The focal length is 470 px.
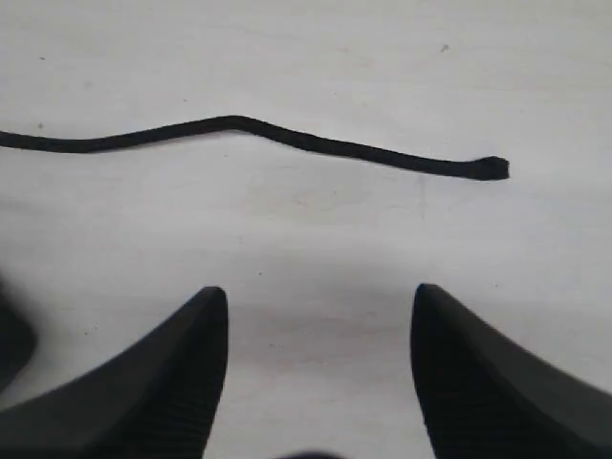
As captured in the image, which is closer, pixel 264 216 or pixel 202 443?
pixel 202 443

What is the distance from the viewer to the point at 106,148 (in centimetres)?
22.3

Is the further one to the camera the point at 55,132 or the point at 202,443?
the point at 55,132

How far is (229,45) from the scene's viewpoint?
0.730 feet

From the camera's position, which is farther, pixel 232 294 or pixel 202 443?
pixel 232 294

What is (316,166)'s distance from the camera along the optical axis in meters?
0.221

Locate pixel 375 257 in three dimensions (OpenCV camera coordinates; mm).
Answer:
(33, 22, 219)

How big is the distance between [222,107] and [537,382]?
0.600ft

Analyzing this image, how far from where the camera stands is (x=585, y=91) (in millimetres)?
215

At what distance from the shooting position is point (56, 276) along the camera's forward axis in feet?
0.733

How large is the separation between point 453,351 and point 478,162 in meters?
0.146

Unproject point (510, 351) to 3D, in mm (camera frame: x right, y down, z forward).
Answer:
(36, 25, 84)

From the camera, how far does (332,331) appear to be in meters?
0.220

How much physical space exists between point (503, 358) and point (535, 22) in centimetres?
18.9

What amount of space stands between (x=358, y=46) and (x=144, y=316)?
16.1cm

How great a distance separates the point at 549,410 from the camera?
6.4 cm

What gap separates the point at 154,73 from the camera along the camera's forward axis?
22.4cm

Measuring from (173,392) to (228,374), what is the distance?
15.2 centimetres

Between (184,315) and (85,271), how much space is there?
148 mm

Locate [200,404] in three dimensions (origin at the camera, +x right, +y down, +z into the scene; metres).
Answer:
(-0.021, 0.039, 0.096)

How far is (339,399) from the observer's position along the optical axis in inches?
8.66
